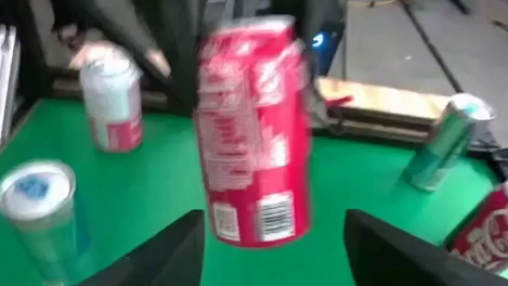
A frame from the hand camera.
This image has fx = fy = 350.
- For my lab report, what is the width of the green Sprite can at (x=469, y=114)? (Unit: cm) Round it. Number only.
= 5
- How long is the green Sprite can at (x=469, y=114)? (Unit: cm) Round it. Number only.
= 14
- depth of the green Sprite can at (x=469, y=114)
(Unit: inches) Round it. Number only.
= 17
